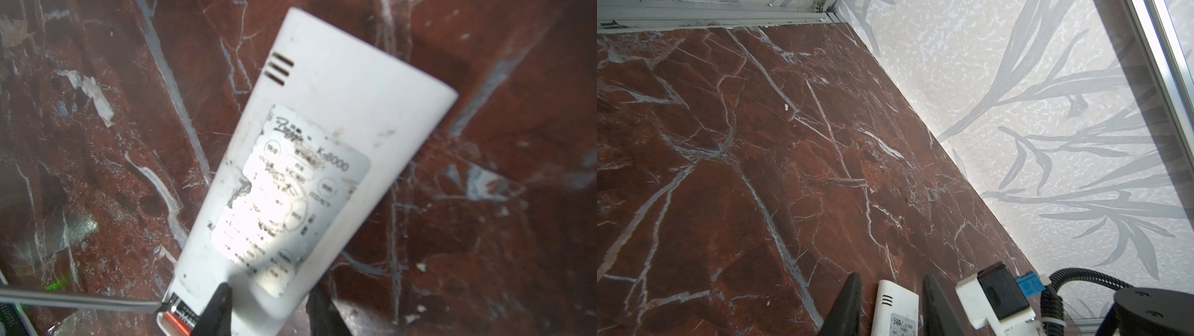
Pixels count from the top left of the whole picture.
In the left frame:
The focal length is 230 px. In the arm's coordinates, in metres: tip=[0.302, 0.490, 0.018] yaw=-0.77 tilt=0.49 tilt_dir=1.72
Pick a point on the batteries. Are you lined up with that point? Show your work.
Batteries: at (181, 315)
Where the gripper would land: (265, 293)
Error right in the picture ≈ -0.042 m
Error up in the picture ≈ -0.021 m
Picture right, in the arm's axes = (cos(yaw), sin(yaw)) = (cos(-0.77), sin(-0.77)) = (0.718, -0.696)
Picture up, in the arm's axes = (-sin(yaw), cos(yaw)) = (0.696, 0.718)
Move = error right · picture right + error up · picture up = -0.042 · (0.718, -0.696) + (-0.021) · (0.696, 0.718) = (-0.045, 0.014) m
Goal = tip + move = (0.302, 0.490) + (-0.045, 0.014) = (0.257, 0.504) m
Distance to move = √((-0.045)² + 0.014²) = 0.047 m
Lined up (within 0.02 m)? 0.047 ≥ 0.02, so no
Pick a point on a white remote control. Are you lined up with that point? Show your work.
White remote control: at (331, 126)
Where the gripper would land: (265, 293)
Error right in the picture ≈ 0.024 m
Error up in the picture ≈ 0.064 m
Picture right, in the arm's axes = (cos(yaw), sin(yaw)) = (cos(-0.77), sin(-0.77)) = (0.718, -0.696)
Picture up, in the arm's axes = (-sin(yaw), cos(yaw)) = (0.696, 0.718)
Move = error right · picture right + error up · picture up = 0.024 · (0.718, -0.696) + 0.064 · (0.696, 0.718) = (0.062, 0.029) m
Goal = tip + move = (0.302, 0.490) + (0.062, 0.029) = (0.364, 0.519) m
Distance to move = √(0.062² + 0.029²) = 0.068 m
Lined up (within 0.02 m)? 0.068 ≥ 0.02, so no
